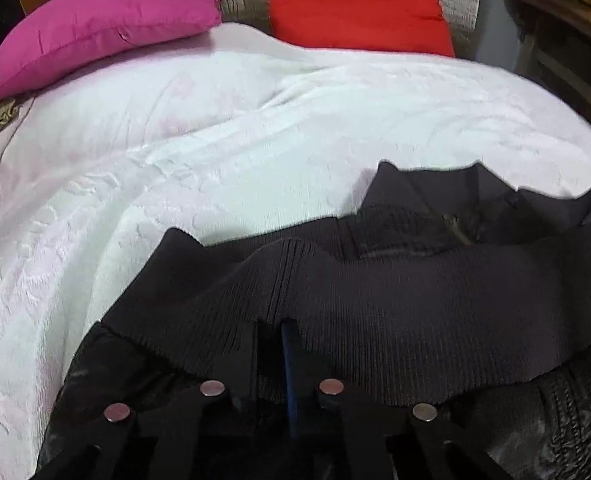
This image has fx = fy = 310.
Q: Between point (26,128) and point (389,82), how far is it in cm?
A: Around 50.3 cm.
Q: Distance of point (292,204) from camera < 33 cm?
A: Yep.
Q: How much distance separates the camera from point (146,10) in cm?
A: Around 26.6 cm.
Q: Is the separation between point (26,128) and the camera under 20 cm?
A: Nope.
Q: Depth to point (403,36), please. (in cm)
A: Around 42.9 cm.
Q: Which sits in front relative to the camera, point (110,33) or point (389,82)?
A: Point (110,33).
